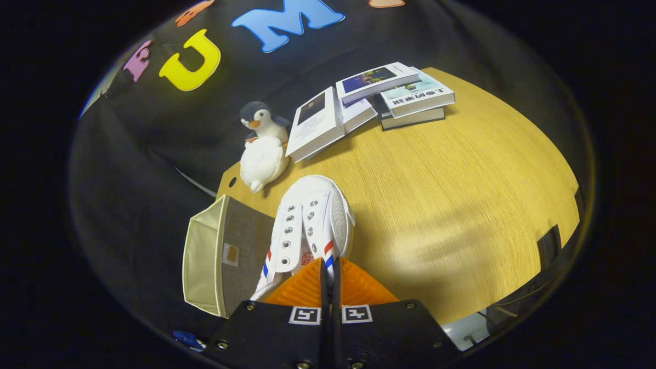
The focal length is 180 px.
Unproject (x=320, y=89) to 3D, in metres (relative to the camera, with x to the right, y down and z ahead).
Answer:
(-0.032, -0.464, 0.663)

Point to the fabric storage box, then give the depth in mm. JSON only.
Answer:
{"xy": [221, 259], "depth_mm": 219}

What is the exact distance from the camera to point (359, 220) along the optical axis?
334mm

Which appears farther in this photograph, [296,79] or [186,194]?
[186,194]

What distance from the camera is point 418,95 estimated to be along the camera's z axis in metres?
0.334

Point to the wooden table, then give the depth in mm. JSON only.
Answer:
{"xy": [457, 204], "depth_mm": 248}

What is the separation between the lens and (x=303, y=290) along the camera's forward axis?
0.299ft

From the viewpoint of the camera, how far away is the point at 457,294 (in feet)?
0.546

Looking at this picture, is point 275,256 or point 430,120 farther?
point 430,120

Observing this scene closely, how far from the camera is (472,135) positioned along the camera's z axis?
0.920ft

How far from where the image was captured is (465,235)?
0.699 ft

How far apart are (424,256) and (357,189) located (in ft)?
0.670

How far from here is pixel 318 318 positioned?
2.37 inches

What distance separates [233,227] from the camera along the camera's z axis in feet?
0.915

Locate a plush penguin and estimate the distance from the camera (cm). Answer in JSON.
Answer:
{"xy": [262, 147], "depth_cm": 48.7}

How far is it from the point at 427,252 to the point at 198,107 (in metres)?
1.017

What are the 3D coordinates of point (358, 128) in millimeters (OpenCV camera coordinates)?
(85, -177, 470)

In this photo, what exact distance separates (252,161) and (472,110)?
0.620 m

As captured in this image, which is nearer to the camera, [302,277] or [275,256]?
[302,277]

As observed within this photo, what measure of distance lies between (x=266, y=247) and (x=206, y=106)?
30.57 inches
